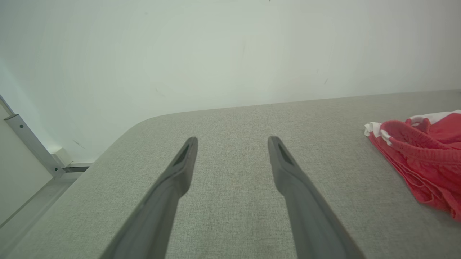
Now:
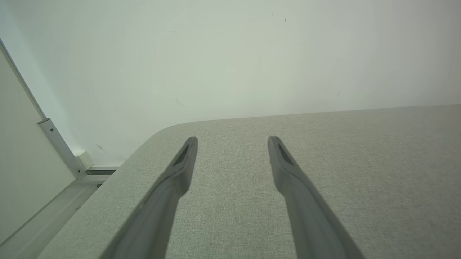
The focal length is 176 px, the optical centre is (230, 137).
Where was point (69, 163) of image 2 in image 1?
[44, 161]
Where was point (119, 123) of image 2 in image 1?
[95, 117]
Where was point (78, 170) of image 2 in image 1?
[55, 168]
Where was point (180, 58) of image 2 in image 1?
[157, 43]
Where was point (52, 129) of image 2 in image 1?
[21, 126]
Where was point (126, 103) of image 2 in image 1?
[102, 95]
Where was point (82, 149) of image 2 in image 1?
[58, 146]
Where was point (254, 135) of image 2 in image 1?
[236, 127]
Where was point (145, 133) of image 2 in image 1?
[124, 126]
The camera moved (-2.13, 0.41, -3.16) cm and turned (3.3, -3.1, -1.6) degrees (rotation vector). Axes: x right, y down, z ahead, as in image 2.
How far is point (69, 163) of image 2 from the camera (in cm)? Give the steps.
In image 1: (44, 161)
Lens distortion: too large to triangulate
Estimated depth ≈ 80.2 cm
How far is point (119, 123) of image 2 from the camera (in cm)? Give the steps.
In image 1: (95, 117)
Lens distortion: small
Corrected for the turn = (95, 117) rotated by (-3.3, 3.1, 1.6) degrees = (111, 124)
Shift in x = 111 − 119 = -8 px, too small to triangulate
Estimated depth ≈ 81.3 cm
